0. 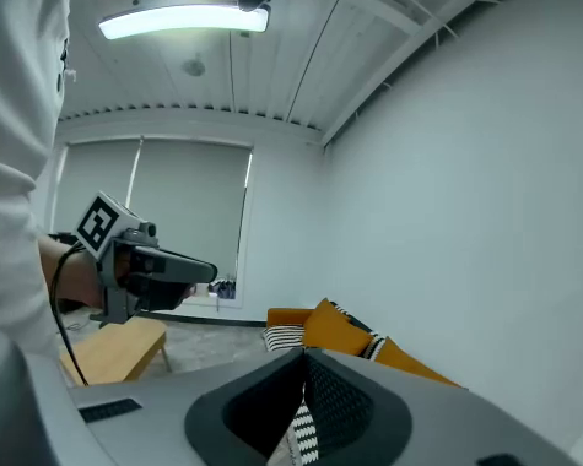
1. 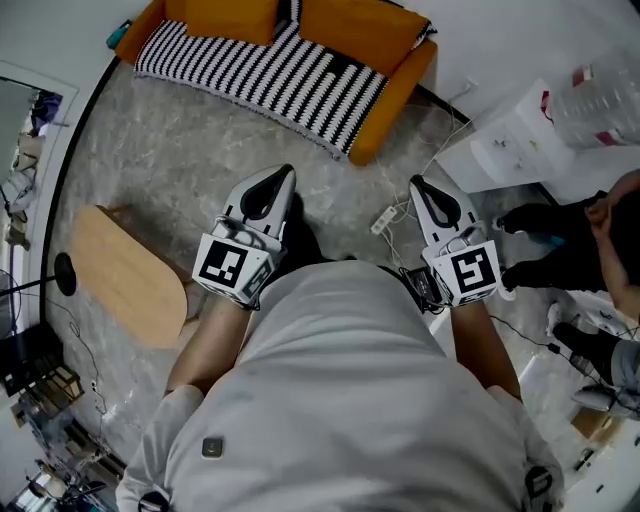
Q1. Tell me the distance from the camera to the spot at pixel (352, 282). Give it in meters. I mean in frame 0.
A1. 1.60

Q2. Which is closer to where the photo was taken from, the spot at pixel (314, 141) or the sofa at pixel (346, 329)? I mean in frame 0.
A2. sofa at pixel (346, 329)

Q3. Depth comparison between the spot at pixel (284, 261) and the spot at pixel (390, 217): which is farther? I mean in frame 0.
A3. spot at pixel (284, 261)

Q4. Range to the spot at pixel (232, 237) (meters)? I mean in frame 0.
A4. 2.60

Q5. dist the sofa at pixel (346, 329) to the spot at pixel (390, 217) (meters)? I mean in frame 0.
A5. 0.89

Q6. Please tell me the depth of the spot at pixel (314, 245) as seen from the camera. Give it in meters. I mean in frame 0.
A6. 2.69

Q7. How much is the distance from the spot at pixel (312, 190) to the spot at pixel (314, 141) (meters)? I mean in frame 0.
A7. 0.75

